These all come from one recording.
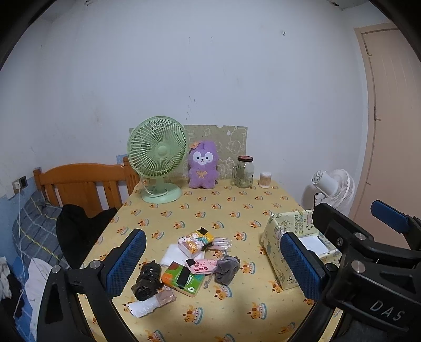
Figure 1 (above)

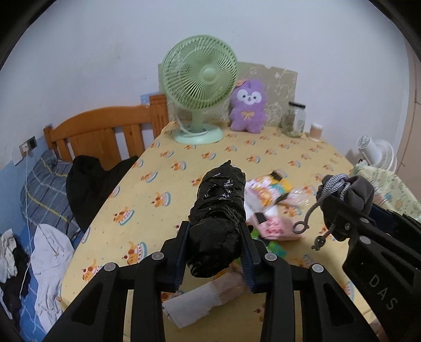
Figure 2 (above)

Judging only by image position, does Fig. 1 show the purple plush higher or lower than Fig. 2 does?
Lower
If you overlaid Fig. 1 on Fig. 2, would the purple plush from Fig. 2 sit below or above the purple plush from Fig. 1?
Above
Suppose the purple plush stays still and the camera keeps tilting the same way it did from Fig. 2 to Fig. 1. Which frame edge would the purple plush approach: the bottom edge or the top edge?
The bottom edge
